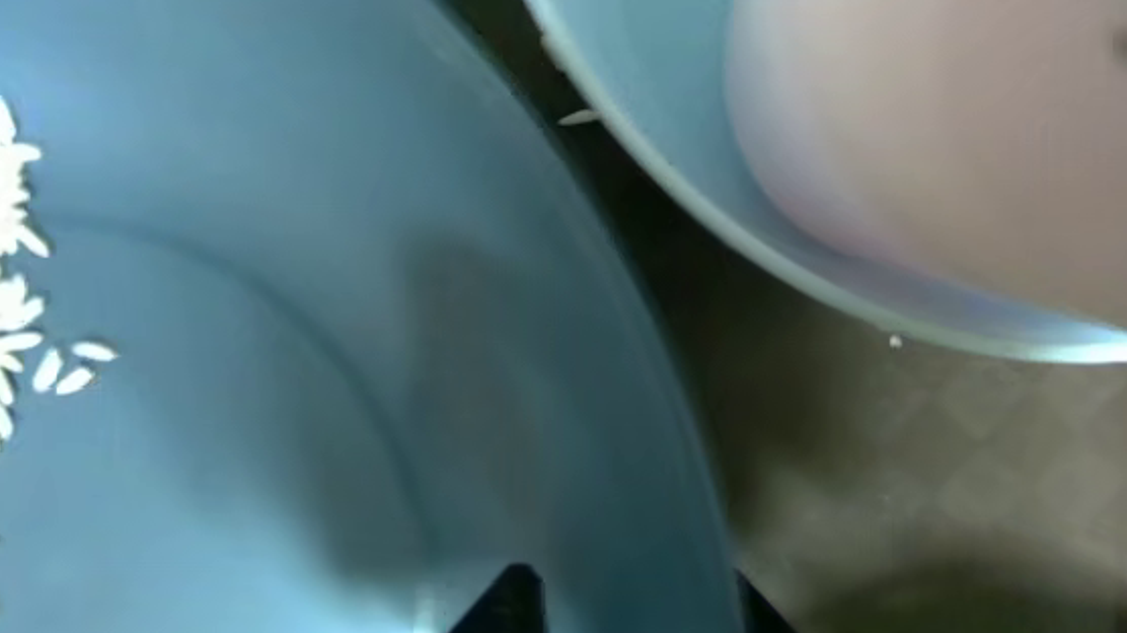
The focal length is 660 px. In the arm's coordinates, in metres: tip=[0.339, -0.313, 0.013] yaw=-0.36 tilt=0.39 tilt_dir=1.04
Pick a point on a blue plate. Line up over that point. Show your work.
Blue plate: pixel (380, 420)
Where the gripper would land: (601, 559)
Offset right in the image ≈ -0.039 m
Offset up in the image ≈ 0.022 m
Image right, in the arm's axes = (cos(yaw), sin(yaw)) = (cos(-0.36), sin(-0.36)) = (0.936, -0.352)
Image up, in the arm's axes = (-sin(yaw), cos(yaw)) = (0.352, 0.936)
Move = offset right × image right + offset up × image up = -0.039 × (0.936, -0.352) + 0.022 × (0.352, 0.936) = (-0.029, 0.034) m
New position = tip + move = (0.339, -0.313) + (-0.029, 0.034) = (0.310, -0.279) m
Distance to move = √((-0.029)² + 0.034²) = 0.045 m
Lined up before the move (within 0.02 m)? 0.045 ≥ 0.02, so no
